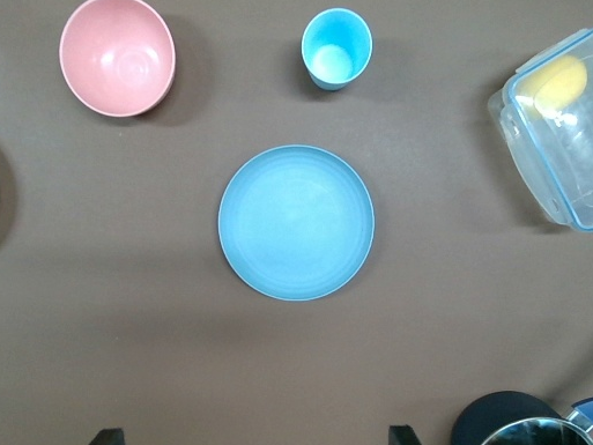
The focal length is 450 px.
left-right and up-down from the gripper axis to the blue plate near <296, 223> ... 3 cm to the right, then 7 cm up
